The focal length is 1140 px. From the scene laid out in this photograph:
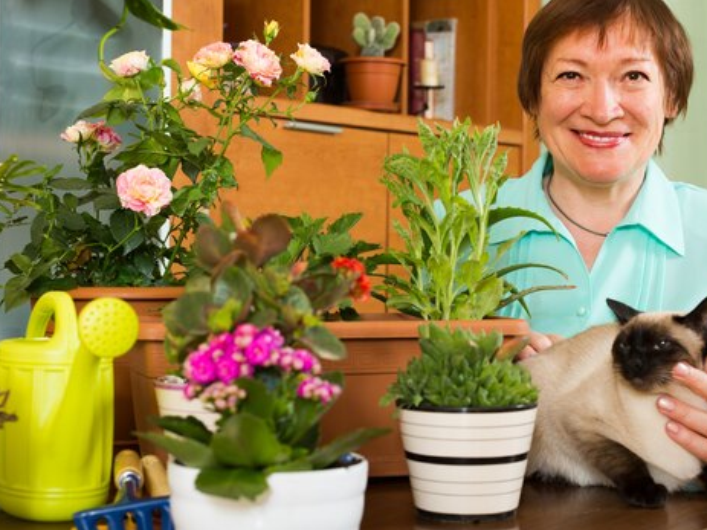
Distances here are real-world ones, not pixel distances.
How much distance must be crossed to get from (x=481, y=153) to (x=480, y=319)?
0.18 meters

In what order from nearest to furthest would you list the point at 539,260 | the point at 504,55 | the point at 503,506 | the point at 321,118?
the point at 503,506 < the point at 539,260 < the point at 321,118 < the point at 504,55

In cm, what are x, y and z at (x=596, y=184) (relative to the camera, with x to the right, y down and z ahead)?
(39, -13, 182)

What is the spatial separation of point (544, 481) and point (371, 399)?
0.21 metres

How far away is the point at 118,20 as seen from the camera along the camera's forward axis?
2518mm

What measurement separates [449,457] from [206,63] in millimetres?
773

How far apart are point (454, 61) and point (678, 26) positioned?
5.83ft

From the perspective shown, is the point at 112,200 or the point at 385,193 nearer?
the point at 112,200

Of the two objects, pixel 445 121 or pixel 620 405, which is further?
pixel 445 121

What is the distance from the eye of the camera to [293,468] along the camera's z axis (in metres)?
0.80

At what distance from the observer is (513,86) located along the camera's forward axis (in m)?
3.48

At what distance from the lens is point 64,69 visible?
2.42m

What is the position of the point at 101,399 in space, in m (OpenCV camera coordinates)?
(-0.22, 0.12, 1.02)

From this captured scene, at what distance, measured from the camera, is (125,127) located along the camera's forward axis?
2377 millimetres

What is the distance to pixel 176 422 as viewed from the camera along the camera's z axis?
2.83 ft

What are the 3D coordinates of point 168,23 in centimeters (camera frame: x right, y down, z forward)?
(-39, -52, 246)

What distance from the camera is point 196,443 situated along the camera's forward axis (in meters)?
0.82

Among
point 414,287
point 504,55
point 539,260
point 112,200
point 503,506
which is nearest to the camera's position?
point 503,506

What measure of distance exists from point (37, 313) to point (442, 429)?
0.40 meters

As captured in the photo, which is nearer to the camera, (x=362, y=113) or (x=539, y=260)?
(x=539, y=260)

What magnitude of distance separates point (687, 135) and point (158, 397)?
8.45 ft

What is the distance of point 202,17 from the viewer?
2.66m

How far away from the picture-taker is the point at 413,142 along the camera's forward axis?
324 centimetres
